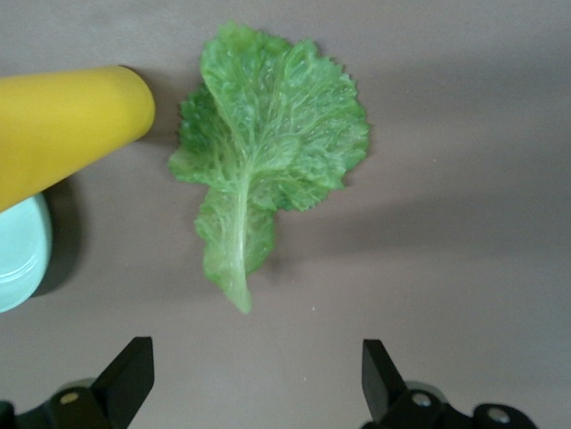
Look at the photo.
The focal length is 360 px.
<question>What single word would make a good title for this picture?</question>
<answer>Lettuce</answer>
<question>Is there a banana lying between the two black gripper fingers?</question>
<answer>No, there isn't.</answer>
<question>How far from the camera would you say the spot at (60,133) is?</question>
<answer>roughly 14.7 centimetres</answer>
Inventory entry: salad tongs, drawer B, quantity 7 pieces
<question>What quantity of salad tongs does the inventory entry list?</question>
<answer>The entry lists 7 pieces.</answer>
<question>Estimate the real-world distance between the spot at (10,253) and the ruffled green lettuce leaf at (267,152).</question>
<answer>roughly 23.6 centimetres</answer>
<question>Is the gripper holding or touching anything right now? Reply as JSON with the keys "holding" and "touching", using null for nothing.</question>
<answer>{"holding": null, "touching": null}</answer>
